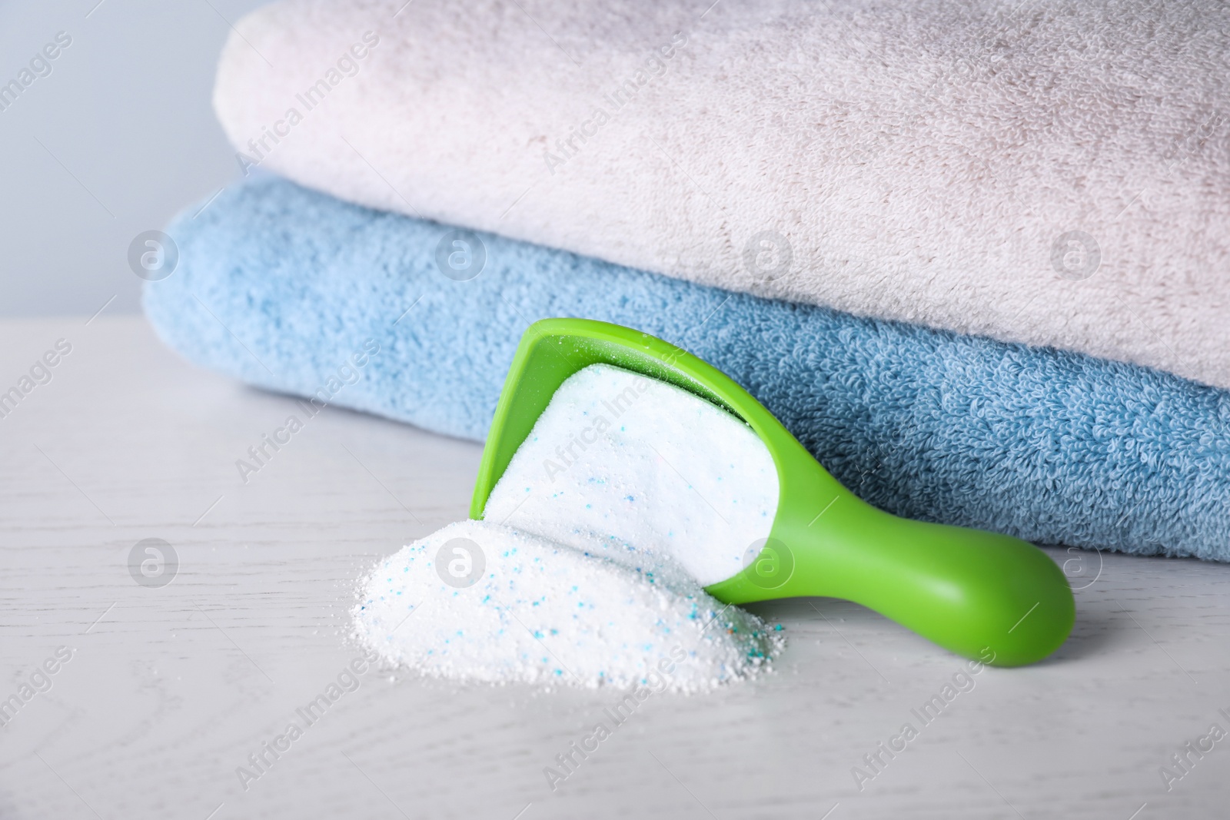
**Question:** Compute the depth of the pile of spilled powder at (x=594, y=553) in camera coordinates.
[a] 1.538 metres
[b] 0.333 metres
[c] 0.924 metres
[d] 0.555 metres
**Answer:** [b] 0.333 metres

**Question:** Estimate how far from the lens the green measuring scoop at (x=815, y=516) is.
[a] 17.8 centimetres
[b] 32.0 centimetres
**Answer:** [b] 32.0 centimetres

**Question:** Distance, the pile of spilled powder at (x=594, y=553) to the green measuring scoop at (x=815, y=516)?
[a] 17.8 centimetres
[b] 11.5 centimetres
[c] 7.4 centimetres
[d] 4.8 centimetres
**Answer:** [d] 4.8 centimetres

